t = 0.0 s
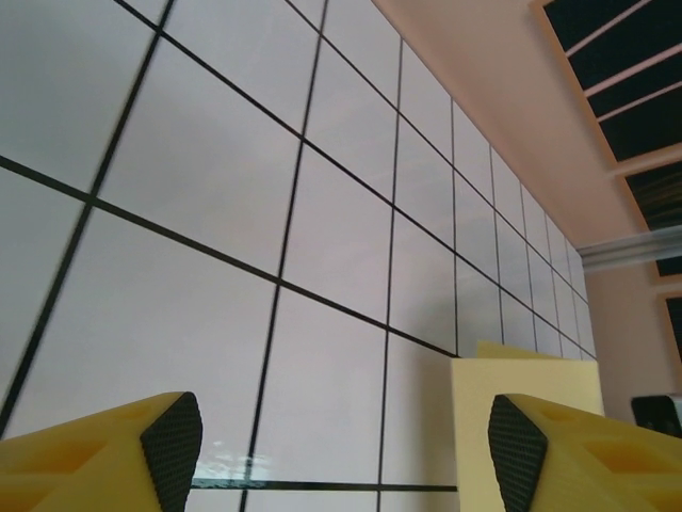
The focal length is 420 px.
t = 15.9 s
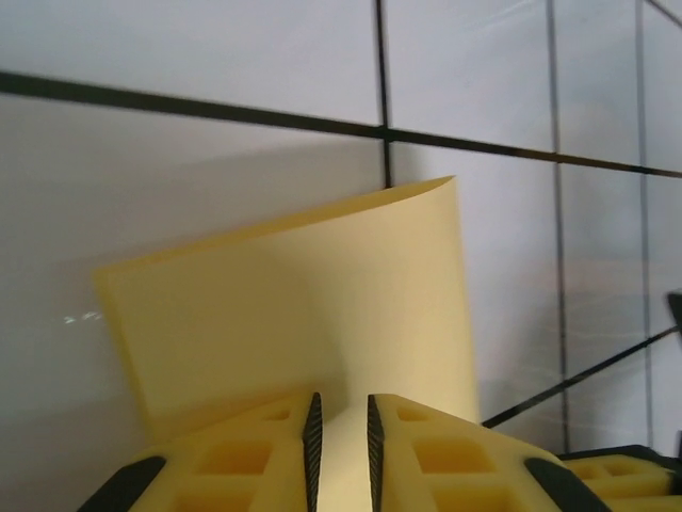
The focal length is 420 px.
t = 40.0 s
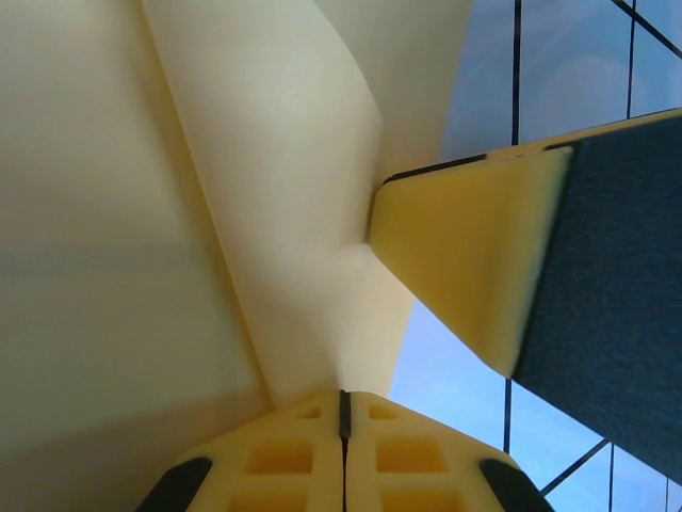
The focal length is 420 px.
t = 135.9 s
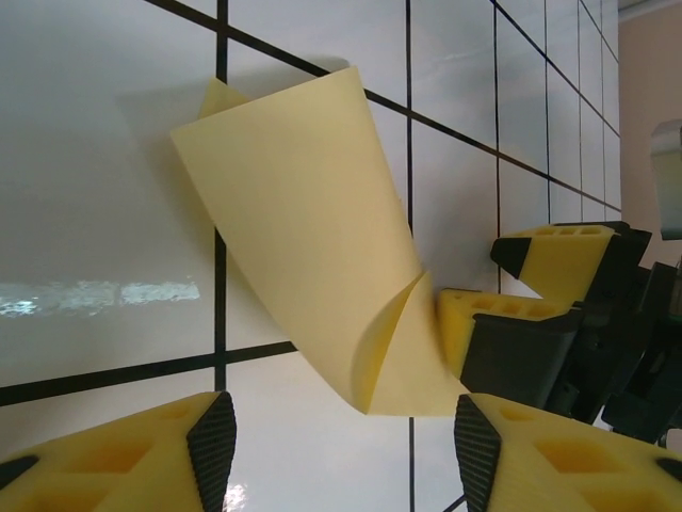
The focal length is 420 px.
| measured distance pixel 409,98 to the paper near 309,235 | 96mm |
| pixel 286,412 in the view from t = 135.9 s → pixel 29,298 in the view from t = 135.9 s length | 84mm |
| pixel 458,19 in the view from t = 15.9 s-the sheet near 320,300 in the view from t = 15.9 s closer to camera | the sheet near 320,300 in the view from t = 15.9 s |
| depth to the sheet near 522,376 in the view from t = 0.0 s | 272mm |
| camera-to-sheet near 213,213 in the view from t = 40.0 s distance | 74mm |
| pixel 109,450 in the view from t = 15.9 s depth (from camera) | 81mm |
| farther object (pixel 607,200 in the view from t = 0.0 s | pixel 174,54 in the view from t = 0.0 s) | pixel 607,200 in the view from t = 0.0 s |
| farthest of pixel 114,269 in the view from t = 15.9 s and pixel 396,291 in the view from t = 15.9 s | pixel 396,291 in the view from t = 15.9 s |
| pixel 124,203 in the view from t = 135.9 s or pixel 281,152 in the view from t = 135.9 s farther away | pixel 281,152 in the view from t = 135.9 s |
